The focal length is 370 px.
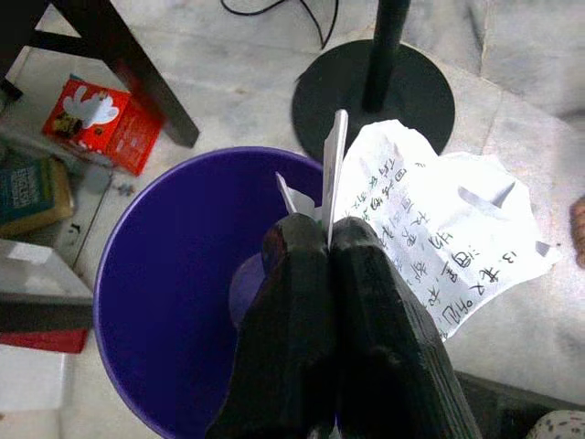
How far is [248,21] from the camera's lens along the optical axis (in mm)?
771

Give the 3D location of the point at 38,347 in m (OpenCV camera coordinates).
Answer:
(-0.407, 0.207, 0.600)

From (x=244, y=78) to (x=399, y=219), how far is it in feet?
2.250

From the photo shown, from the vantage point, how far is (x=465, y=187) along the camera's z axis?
0.417 feet

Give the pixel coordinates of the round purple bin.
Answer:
(174, 302)

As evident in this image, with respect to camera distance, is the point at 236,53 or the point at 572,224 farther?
the point at 236,53

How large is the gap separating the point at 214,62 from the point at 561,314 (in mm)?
778

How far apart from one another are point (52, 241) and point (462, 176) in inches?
29.18

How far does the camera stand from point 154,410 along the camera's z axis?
1.028 ft

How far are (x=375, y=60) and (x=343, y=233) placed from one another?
0.544 metres

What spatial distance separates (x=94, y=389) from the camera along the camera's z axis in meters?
0.619

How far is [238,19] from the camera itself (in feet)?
2.539

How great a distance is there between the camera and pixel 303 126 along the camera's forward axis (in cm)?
68.5

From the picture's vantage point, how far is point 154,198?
1.176ft

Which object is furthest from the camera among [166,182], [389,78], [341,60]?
[341,60]

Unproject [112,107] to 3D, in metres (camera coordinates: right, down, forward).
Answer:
(-0.298, -0.186, 0.619)

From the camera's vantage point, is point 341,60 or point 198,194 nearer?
point 198,194

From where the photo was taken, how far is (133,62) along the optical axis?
49.4cm

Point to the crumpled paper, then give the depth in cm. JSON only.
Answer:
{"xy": [439, 247], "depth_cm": 12.0}
